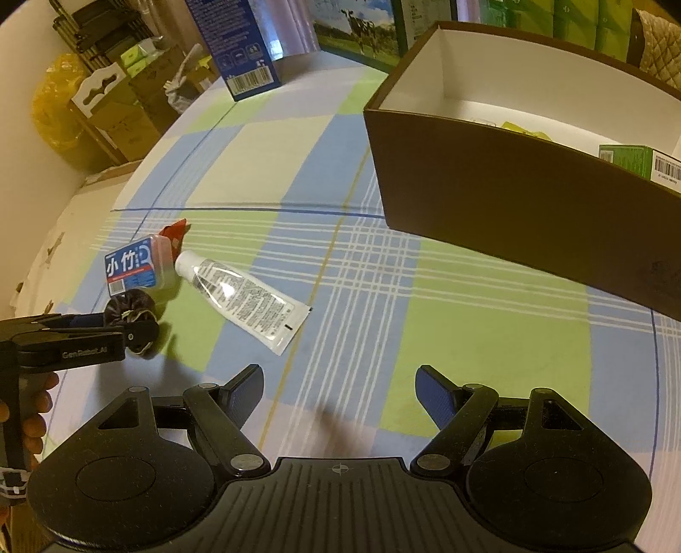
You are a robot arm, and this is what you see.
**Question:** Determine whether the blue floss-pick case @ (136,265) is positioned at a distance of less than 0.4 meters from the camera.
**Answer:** Yes

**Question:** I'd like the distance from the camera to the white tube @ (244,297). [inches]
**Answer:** 10.2 inches

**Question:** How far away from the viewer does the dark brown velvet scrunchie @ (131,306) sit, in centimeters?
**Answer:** 25.9 centimeters

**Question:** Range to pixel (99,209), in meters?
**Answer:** 0.994 meters

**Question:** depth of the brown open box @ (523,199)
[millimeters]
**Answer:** 171 millimeters

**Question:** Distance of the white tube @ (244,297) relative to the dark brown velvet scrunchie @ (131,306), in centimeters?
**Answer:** 12.0 centimeters

